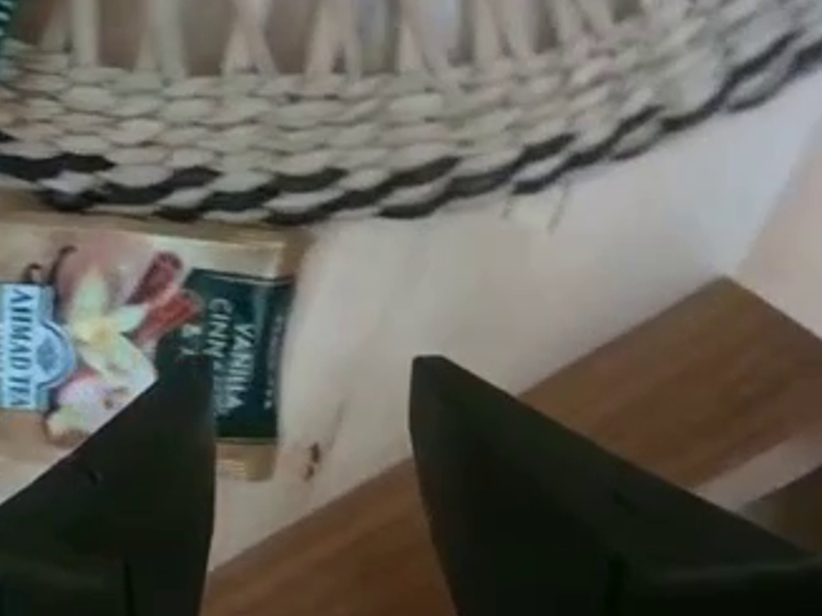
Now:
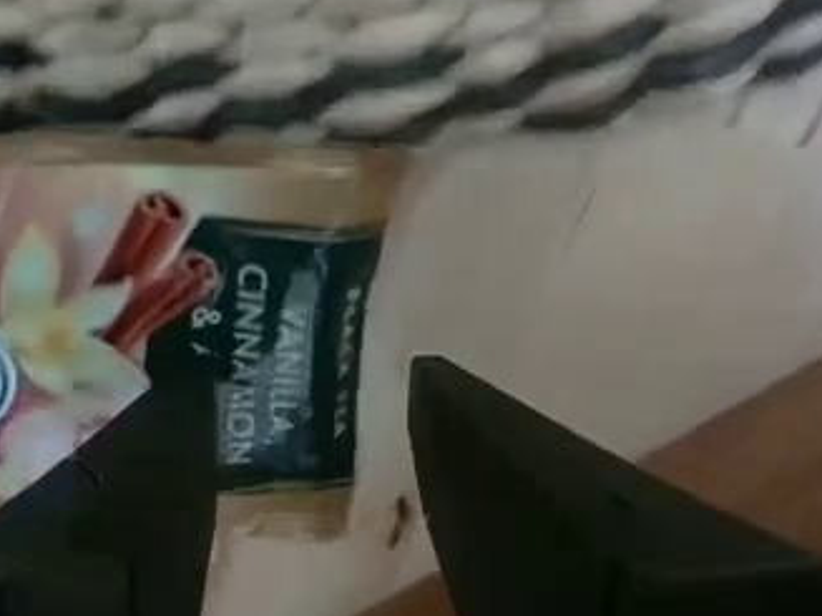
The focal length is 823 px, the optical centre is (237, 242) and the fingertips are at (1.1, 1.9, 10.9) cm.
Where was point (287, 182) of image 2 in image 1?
[241, 250]
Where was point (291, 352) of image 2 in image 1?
[242, 353]
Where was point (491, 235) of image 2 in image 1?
[364, 280]
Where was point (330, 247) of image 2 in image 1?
[266, 289]
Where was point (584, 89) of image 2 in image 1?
[414, 195]
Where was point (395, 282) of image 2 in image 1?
[305, 311]
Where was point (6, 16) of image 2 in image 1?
[92, 141]
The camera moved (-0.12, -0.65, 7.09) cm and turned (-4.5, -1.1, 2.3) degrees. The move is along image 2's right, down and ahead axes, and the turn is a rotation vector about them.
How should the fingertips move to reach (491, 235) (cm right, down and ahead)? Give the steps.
Same point in image 1: (364, 280)
Lens distortion: small
Corrected for the turn = (364, 280) rotated by (4.5, 1.1, -2.3) degrees = (380, 210)
Shift in x = 380 - 491 = -111 px
Pixels from centre = 380 - 237 = 143 px
Depth = (focal length * move right - pixels from centre * move ahead) / shift = (823 * (-0.12) - 143 * 7.09) / (-111) = (-98.76 - 1013.87) / (-111) = -1112.63 / (-111) = 10.0 cm
Right of the camera = (x - centre x) * depth / focal length = (491 - 237) * 10.0 / 823 = 3.1 cm
Down from the camera = (y - centre y) * depth / focal length = (235 - 242) * 10.0 / 823 = -0.1 cm
From the fingertips = (right, down, depth) - fingertips = (3.1, -0.1, 10.0) - (1.1, 1.9, 10.9) = (2.0, -2.0, -0.9) cm
Would the fingertips close on that exact spot? no
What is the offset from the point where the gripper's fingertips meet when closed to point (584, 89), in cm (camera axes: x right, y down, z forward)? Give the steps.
Same point in image 1: (414, 195)
Lens distortion: small
Corrected for the turn = (414, 195) rotated by (4.5, 1.1, -2.3) degrees = (429, 122)
Shift in x = 429 - 584 = -155 px
Pixels from centre = 429 - 237 = 192 px
Depth = (focal length * move right - pixels from centre * move ahead) / shift = (823 * (-0.12) - 192 * 7.09) / (-155) = (-98.76 - 1361.28) / (-155) = -1460.04 / (-155) = 9.4 cm
Right of the camera = (x - centre x) * depth / focal length = (584 - 237) * 9.4 / 823 = 4.0 cm
Down from the camera = (y - centre y) * depth / focal length = (89 - 242) * 9.4 / 823 = -1.7 cm
From the fingertips = (right, down, depth) - fingertips = (4.0, -1.7, 9.4) - (1.1, 1.9, 10.9) = (2.9, -3.6, -1.5) cm
Would the fingertips close on that exact spot? no
